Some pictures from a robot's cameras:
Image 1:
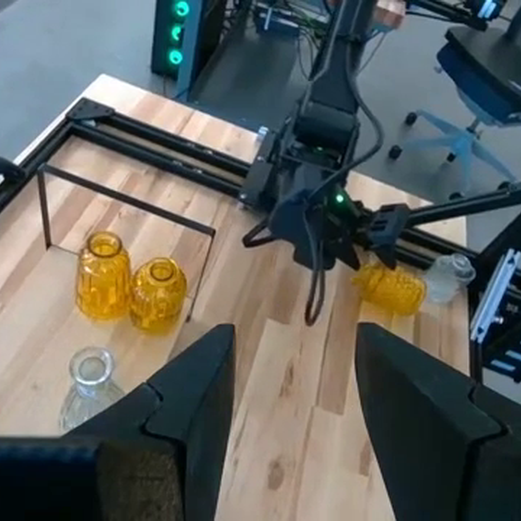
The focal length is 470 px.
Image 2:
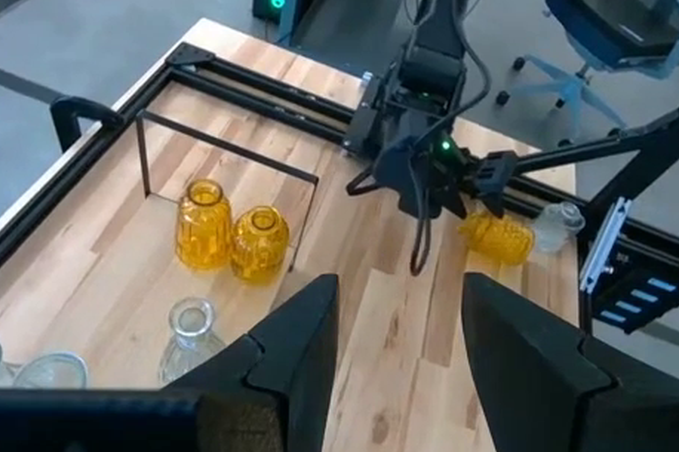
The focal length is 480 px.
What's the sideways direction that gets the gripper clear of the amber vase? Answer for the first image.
right
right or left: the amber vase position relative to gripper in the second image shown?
left
